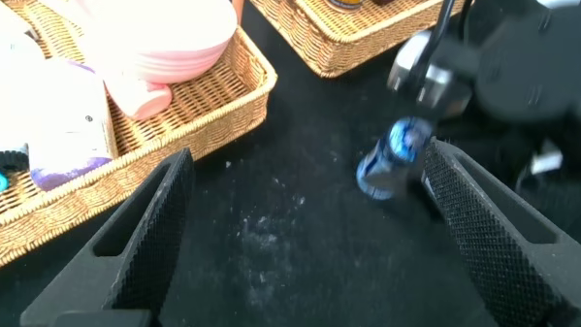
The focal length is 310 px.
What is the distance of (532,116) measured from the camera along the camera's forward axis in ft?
0.526

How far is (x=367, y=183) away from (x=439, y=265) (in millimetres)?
118

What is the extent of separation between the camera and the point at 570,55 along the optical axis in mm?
157

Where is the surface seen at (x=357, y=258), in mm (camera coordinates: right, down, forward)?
(70, 100, 329)

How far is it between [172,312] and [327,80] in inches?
13.09

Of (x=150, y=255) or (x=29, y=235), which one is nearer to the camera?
(x=150, y=255)

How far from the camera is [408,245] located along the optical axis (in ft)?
1.143

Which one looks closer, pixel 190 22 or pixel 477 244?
pixel 477 244

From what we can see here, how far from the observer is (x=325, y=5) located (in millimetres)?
492

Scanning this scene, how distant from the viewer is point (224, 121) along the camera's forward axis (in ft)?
1.048

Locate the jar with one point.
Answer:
(395, 158)

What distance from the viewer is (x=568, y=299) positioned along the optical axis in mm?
65

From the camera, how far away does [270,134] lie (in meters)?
0.375

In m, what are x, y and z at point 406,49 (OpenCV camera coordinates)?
(0.081, -0.080, 0.220)

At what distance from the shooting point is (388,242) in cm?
34.4

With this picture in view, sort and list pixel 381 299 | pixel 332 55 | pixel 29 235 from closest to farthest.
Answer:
pixel 29 235
pixel 381 299
pixel 332 55

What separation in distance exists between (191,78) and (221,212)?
0.139 metres

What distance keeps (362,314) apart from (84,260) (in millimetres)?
289
